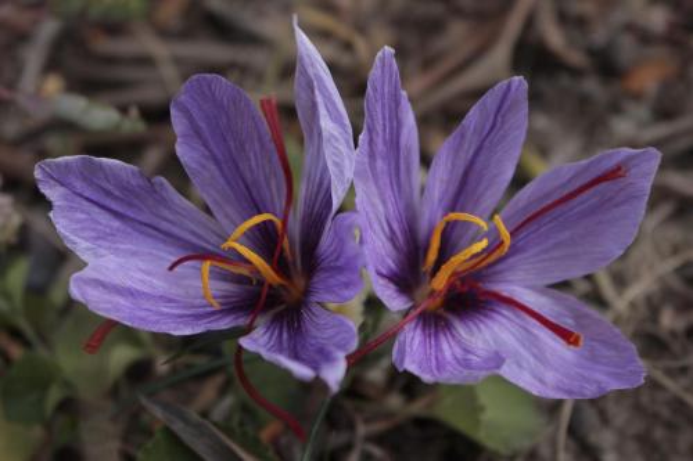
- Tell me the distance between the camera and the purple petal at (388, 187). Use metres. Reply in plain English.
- Maybe 0.18 meters.
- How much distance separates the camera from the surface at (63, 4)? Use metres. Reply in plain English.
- It's roughly 0.27 meters from the lens.
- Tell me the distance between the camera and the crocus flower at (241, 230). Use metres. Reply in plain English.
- Close to 0.18 meters.
